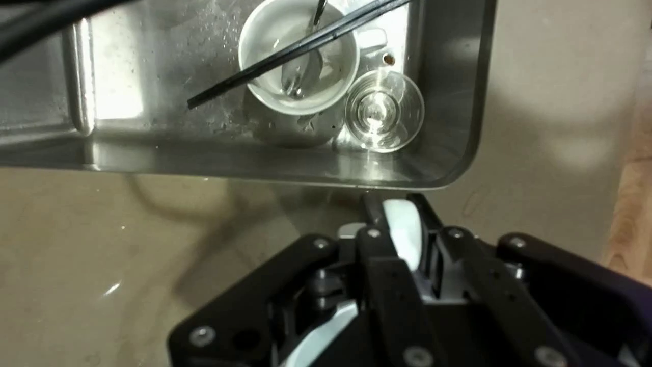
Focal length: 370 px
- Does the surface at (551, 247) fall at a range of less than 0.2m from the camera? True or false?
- True.
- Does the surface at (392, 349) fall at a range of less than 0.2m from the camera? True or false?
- True.
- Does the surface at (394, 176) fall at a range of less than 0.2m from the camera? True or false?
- False.
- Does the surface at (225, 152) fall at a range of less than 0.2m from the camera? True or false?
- False.
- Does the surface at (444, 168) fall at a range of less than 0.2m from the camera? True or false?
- False.
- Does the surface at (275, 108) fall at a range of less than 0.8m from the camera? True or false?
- True.
